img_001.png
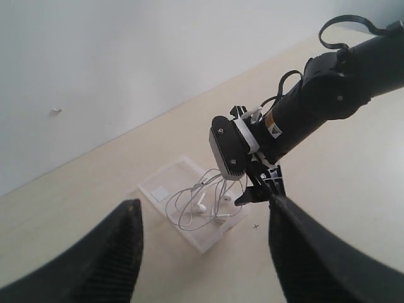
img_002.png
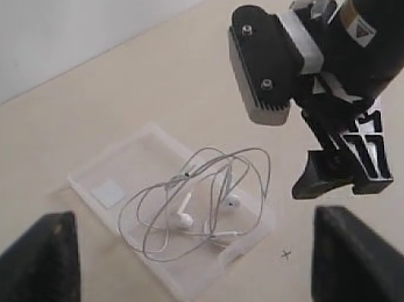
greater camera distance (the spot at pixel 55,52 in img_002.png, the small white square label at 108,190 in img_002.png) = spot at pixel 55,52 in img_002.png
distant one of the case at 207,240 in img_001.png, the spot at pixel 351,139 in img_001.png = spot at pixel 351,139 in img_001.png
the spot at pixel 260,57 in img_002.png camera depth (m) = 0.37
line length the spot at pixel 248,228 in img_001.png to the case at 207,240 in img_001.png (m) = 0.07
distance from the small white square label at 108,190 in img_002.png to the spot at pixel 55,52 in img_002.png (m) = 0.22
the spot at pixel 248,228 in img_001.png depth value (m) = 0.50
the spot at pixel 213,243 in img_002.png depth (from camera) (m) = 0.52
